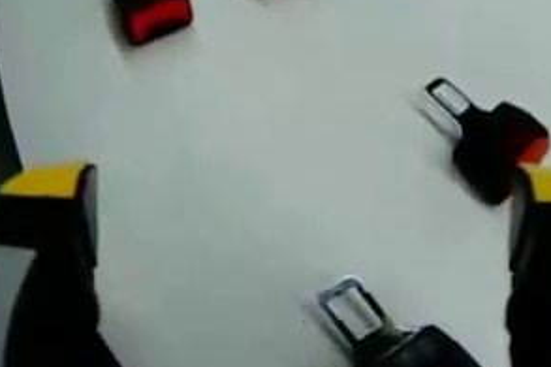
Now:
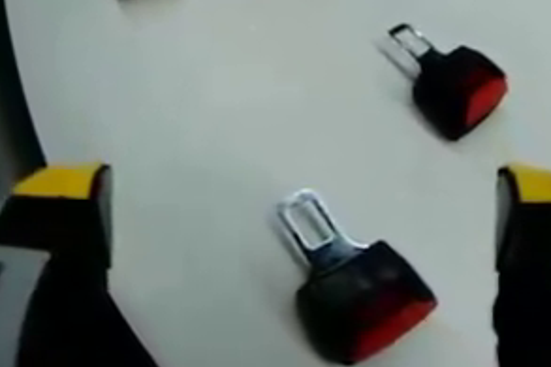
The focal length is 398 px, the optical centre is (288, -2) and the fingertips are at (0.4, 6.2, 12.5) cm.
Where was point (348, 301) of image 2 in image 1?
out of view
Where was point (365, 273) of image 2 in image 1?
[417, 359]
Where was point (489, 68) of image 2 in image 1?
[534, 127]
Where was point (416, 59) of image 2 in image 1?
[456, 118]
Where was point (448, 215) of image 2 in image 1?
[492, 284]
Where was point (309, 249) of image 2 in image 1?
[355, 338]
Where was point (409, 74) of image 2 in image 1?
[448, 135]
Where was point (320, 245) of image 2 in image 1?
[368, 333]
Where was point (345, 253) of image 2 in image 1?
[394, 339]
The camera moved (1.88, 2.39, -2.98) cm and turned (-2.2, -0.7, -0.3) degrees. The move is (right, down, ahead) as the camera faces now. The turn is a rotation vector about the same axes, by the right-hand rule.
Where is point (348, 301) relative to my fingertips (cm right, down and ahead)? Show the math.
Same point in image 1: out of view, so can't triangulate
Depth: about 12.5 cm
Right of the camera: about 2.4 cm
Down from the camera: about 12.2 cm
Offset = (right, down, depth) - fingertips = (2.4, 12.2, 12.5) - (0.4, 6.2, 12.5) = (2.0, 6.0, 0.0) cm
If I closed now, would that point be between the fingertips? no
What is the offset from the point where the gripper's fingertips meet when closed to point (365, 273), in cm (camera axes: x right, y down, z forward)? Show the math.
Same point in image 1: (417, 359)
Lens distortion: too large to triangulate
Depth: about 13.5 cm
Right of the camera: about 3.2 cm
Down from the camera: about 11.5 cm
Offset = (right, down, depth) - fingertips = (3.2, 11.5, 13.5) - (0.4, 6.2, 12.5) = (2.8, 5.3, 1.0) cm
If I closed now, would that point be between the fingertips? no
